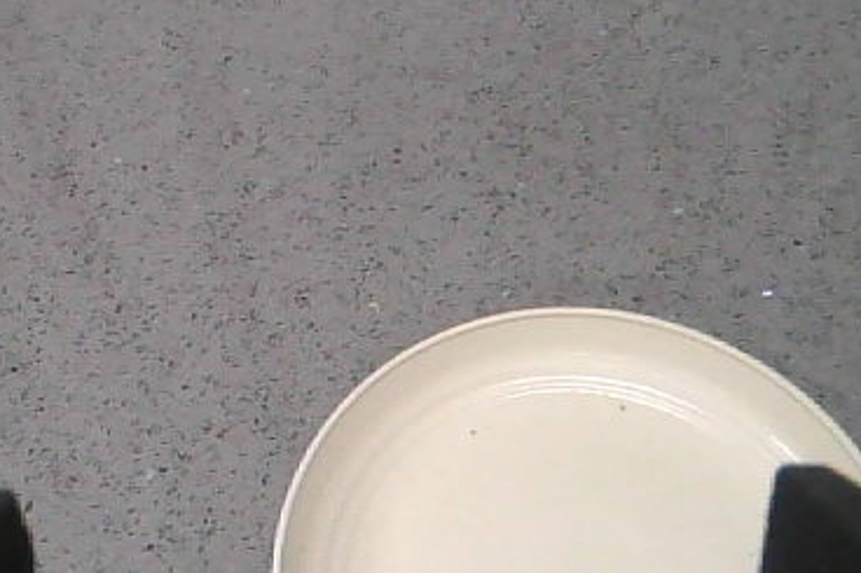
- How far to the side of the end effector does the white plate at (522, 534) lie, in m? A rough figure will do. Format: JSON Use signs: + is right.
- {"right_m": 0.05}
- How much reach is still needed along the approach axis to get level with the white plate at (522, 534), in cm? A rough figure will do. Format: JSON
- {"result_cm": 22}
